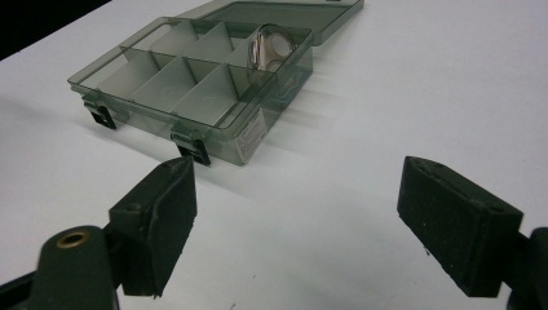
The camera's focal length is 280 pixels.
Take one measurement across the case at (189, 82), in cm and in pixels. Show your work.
Actual span ≈ 21.8 cm
Endpoints: (69, 82), (303, 82)
Span in the image = 303 - 69 = 234 px
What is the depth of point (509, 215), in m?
0.06
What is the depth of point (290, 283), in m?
0.15
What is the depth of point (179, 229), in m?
0.08
